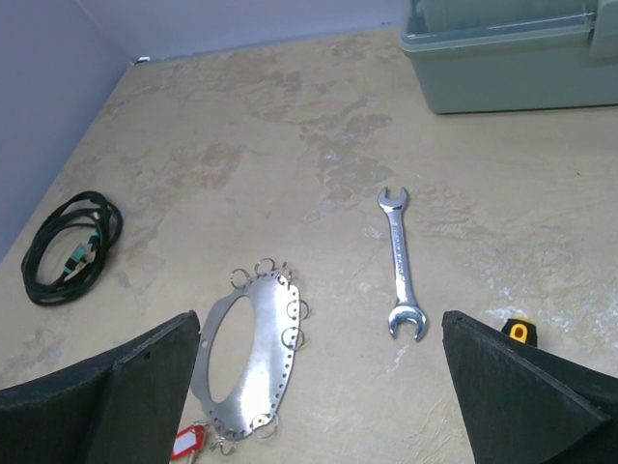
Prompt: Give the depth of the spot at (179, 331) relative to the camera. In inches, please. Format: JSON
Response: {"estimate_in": 5.1}

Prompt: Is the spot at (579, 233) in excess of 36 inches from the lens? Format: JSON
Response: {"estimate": false}

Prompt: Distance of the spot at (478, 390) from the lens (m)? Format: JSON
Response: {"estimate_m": 0.114}

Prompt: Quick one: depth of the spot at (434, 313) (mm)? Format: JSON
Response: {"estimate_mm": 380}

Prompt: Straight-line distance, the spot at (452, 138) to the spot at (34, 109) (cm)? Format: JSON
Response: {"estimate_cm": 71.6}

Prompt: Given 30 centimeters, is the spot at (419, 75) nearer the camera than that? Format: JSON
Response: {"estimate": false}

